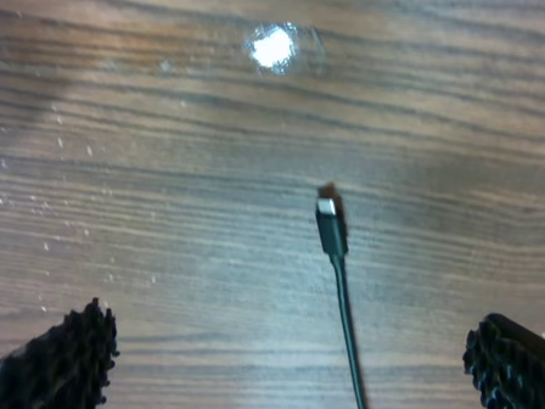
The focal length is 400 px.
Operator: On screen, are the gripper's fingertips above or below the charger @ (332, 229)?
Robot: Below.
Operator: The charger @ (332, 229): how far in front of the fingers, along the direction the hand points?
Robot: 7.5 centimetres.
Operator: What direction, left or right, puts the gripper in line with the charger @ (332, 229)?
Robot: Right.
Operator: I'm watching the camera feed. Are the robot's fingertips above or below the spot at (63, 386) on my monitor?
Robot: Above.
